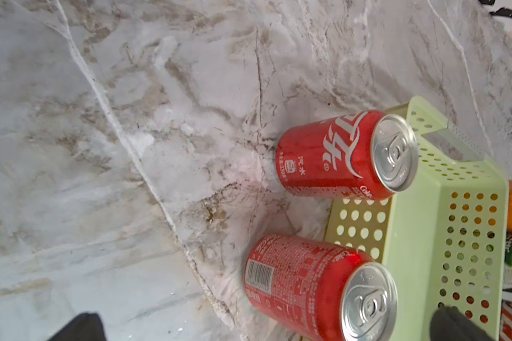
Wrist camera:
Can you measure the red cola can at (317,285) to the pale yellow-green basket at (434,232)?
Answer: around 11 inches
